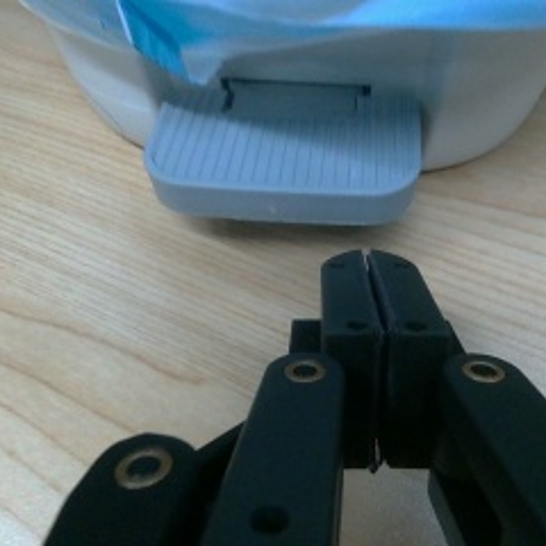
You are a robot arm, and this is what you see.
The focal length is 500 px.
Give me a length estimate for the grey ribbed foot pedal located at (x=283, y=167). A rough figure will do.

Approximately 7 cm

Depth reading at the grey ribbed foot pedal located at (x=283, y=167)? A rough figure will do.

Approximately 12 cm

